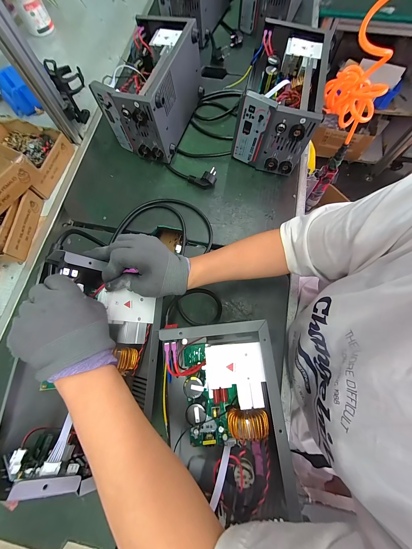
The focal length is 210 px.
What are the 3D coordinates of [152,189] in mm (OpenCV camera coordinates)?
(-141, -224, 560)

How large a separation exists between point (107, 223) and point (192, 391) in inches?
17.34

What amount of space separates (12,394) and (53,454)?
0.112m

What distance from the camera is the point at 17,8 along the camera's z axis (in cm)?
71.6

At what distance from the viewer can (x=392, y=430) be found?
17.7cm

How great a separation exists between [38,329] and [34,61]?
0.595 m

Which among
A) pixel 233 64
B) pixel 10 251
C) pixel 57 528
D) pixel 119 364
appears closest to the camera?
pixel 119 364

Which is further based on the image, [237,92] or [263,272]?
[237,92]

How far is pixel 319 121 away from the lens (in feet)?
1.375

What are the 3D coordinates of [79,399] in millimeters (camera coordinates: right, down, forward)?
(-127, 126, 213)

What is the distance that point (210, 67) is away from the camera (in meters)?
0.691

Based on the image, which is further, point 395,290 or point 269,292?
point 269,292

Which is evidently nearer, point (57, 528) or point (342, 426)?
point (342, 426)

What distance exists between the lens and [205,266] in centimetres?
34.0

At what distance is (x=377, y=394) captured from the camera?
7.54 inches

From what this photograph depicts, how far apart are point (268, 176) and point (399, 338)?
0.491 metres

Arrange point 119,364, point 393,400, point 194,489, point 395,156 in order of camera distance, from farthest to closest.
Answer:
point 395,156 → point 119,364 → point 194,489 → point 393,400

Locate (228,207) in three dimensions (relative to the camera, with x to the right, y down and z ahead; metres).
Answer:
(0.058, -0.169, 0.537)

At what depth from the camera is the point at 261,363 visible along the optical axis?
0.976 ft

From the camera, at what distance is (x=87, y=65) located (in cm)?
87.2

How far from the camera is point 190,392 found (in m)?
0.304

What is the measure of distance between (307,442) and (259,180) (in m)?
0.592

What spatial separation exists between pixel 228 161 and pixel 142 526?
65.8 cm
